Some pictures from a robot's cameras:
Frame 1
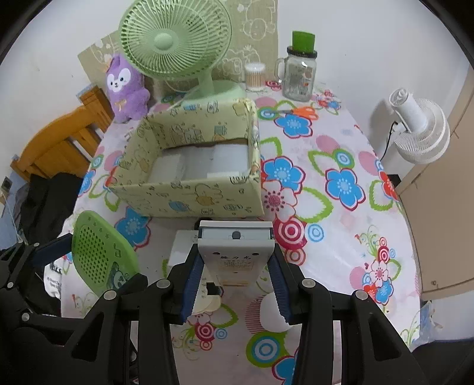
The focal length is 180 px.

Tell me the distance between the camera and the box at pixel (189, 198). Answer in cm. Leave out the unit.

21.0

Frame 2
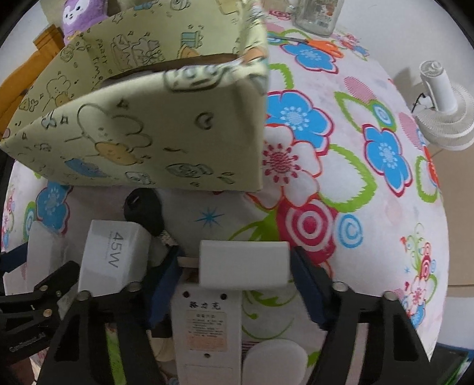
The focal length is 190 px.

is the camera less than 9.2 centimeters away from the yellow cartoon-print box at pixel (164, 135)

Yes.

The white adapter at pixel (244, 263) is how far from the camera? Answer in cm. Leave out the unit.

8.7

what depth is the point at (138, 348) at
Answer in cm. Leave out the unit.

3.8

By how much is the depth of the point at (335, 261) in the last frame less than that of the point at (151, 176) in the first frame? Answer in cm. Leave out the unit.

15.9

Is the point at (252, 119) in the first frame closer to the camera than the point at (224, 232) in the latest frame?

No.

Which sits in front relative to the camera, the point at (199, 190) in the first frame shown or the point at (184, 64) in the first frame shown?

point at (199, 190) in the first frame shown

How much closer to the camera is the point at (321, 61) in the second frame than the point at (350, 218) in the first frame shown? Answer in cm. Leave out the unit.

5.1

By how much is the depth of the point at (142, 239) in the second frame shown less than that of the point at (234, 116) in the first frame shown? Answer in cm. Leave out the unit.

16.4

